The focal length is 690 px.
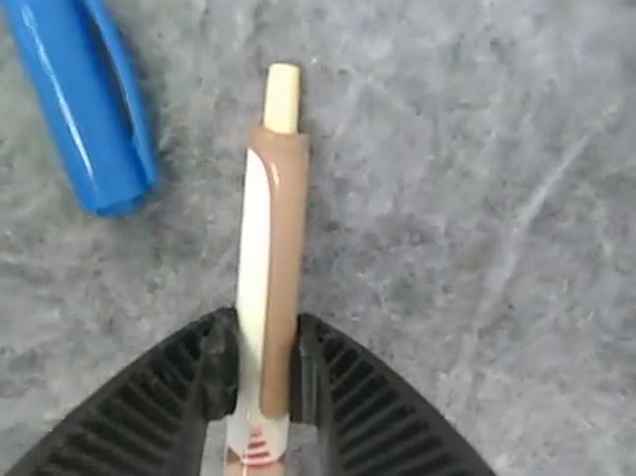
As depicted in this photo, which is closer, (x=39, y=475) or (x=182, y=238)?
(x=39, y=475)

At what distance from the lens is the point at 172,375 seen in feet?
0.377

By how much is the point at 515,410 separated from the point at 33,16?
0.421ft

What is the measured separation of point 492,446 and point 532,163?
65 millimetres

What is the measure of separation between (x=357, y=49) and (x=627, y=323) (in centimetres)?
8.4

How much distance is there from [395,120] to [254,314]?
4.9 cm

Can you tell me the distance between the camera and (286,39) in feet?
0.447

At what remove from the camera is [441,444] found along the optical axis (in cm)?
10.0

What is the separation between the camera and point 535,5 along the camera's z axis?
0.450 feet

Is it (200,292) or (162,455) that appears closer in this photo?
(162,455)

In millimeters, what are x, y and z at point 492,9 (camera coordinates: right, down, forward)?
(34, -45, 136)

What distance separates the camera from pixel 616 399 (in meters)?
0.157

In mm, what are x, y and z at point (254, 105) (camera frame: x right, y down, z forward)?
(-13, -27, 139)

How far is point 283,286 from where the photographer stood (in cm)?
12.7

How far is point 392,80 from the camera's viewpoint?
5.49 inches

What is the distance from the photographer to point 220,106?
0.457ft

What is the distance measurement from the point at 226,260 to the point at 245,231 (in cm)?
2.2

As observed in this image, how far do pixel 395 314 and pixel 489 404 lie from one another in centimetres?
3.0

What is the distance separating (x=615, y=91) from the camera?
142 mm

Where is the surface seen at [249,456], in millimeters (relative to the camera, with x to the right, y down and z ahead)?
(-13, 41, 130)

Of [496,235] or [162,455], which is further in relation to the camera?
[496,235]
